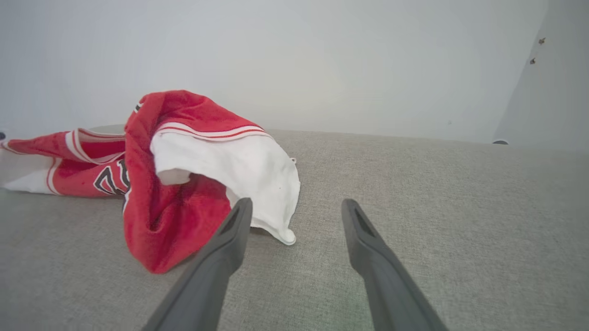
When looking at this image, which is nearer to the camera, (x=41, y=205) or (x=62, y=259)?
(x=62, y=259)

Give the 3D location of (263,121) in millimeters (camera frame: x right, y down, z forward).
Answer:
(-77, -114, 602)

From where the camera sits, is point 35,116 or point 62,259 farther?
point 35,116

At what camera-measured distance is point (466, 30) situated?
1.324 ft

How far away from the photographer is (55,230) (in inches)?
8.50

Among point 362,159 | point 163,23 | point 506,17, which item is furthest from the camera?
point 163,23

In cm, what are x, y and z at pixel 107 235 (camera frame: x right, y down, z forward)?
(-16.6, 6.3, 20.3)

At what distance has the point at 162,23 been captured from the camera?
1.738ft

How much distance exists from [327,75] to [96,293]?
19.71 inches

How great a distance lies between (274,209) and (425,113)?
18.24 inches

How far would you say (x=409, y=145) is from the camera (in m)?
0.304

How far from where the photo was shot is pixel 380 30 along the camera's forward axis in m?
0.436

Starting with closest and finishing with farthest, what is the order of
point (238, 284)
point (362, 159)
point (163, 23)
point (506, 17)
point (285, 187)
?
point (238, 284) < point (285, 187) < point (362, 159) < point (506, 17) < point (163, 23)

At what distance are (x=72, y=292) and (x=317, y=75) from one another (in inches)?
19.87

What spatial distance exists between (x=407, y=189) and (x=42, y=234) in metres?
0.359

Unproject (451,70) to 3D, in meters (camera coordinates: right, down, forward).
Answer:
(0.312, -0.188, 0.442)

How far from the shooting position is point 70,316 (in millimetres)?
150

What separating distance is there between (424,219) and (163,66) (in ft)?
2.219

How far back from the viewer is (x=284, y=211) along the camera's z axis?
187 millimetres

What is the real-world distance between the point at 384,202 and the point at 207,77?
1.778 feet

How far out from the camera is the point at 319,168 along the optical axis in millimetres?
262

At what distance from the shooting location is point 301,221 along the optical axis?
0.645ft

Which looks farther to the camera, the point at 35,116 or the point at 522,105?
the point at 35,116
